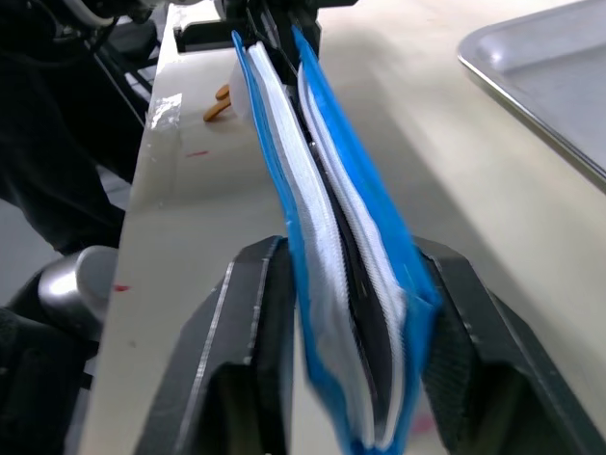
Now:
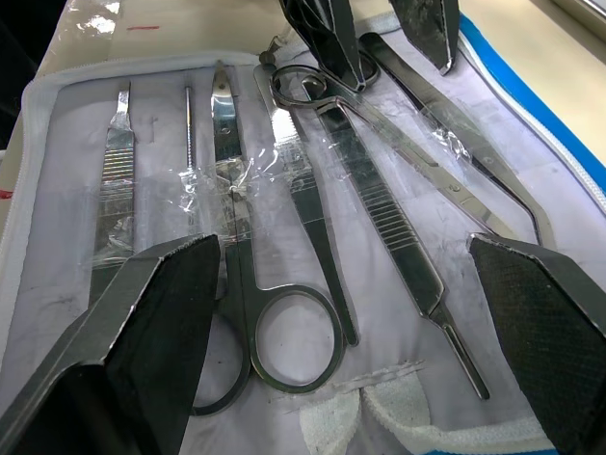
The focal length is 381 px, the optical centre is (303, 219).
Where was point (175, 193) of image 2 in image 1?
hidden
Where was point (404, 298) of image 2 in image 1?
hidden
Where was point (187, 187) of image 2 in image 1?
hidden
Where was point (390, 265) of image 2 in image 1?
hidden
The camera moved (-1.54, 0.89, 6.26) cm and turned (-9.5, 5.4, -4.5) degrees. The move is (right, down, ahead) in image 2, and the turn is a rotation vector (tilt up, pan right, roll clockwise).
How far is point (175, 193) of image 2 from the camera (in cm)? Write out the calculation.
In image 1: hidden, so can't triangulate
Depth ≈ 11.4 cm
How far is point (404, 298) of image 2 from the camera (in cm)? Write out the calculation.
In image 1: hidden, so can't triangulate
Depth ≈ 9.5 cm
